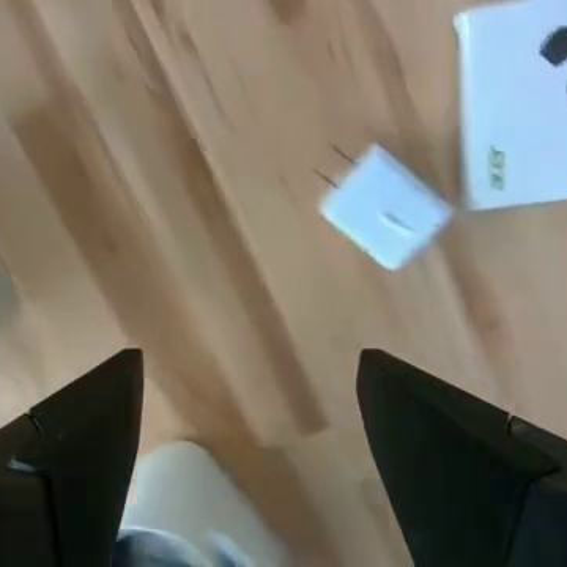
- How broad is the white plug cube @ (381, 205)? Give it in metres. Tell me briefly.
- Measured across, the white plug cube @ (381, 205) comes to 0.047 m.
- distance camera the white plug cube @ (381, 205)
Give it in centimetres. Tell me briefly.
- The depth of the white plug cube @ (381, 205) is 22.3 cm.
